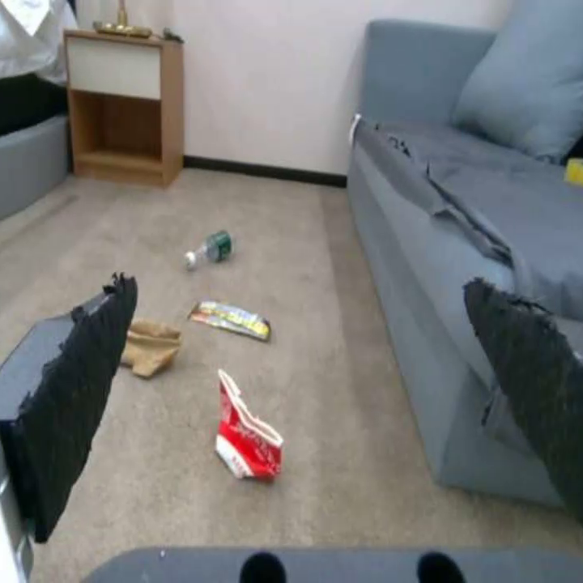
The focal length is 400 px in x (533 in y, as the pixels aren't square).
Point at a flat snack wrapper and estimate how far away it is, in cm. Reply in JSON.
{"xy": [231, 317], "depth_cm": 96.0}
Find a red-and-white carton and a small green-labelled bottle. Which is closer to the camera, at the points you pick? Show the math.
Red-and-white carton: pixel (248, 437), depth ≈ 65.5 cm
Small green-labelled bottle: pixel (208, 249), depth ≈ 117.3 cm
Compare the depths: 65.5 < 117.3
Closer to the camera: red-and-white carton
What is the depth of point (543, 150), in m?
1.093
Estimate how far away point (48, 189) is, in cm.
152.8
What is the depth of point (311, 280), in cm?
118.3
